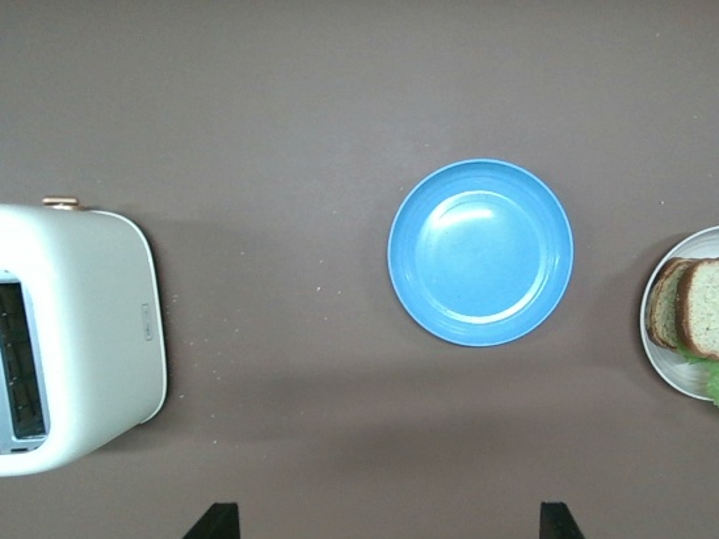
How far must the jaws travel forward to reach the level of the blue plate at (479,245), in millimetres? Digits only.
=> 401
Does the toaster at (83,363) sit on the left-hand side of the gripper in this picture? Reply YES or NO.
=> YES
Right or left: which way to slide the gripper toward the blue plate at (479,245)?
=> right
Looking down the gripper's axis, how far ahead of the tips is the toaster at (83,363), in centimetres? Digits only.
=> 25.2
